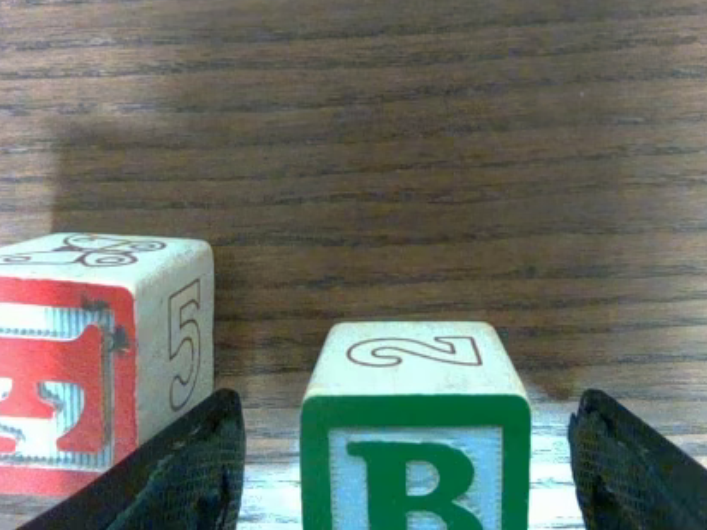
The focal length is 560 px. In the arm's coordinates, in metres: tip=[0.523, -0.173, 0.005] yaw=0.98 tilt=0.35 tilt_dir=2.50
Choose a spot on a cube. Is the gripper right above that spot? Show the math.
Cube: pixel (416, 416)
Going straight down, the gripper lands at: (397, 422)
Offset right in the picture ~ 0.002 m
Offset up in the picture ~ 0.012 m
Picture right, in the arm's axes = (cos(yaw), sin(yaw)) = (cos(0.98), sin(0.98)) = (0.557, 0.830)
Picture up, in the arm's axes = (-sin(yaw), cos(yaw)) = (-0.830, 0.557)
Move = offset right * picture right + offset up * picture up = 0.002 * (0.557, 0.830) + 0.012 * (-0.830, 0.557) = (-0.009, 0.008) m
Goal = tip + move = (0.523, -0.173) + (-0.009, 0.008) = (0.514, -0.165) m
Distance to move = sqrt((-0.009)**2 + 0.008**2) = 0.012 m
Lined up (within 0.02 m)? 0.012 < 0.02, so yes
